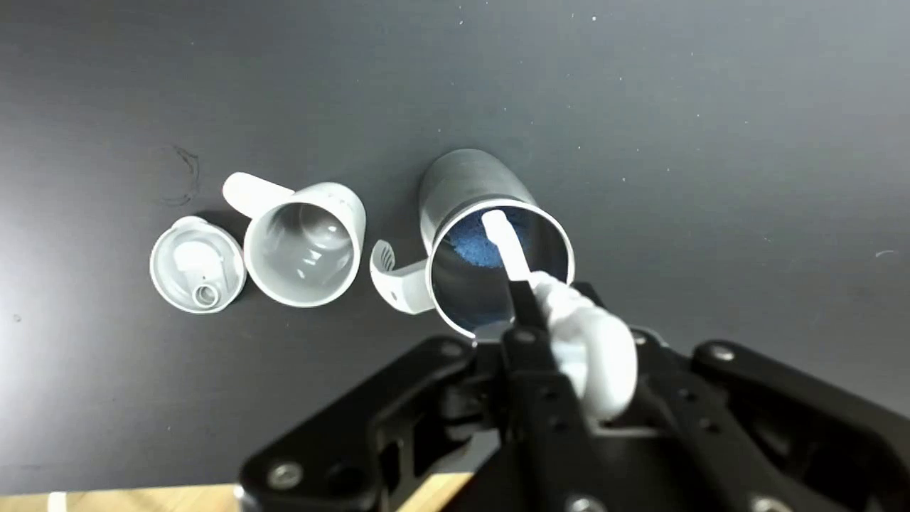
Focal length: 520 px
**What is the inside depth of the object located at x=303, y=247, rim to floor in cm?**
12

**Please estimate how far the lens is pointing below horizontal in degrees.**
73

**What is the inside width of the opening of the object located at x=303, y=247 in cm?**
8

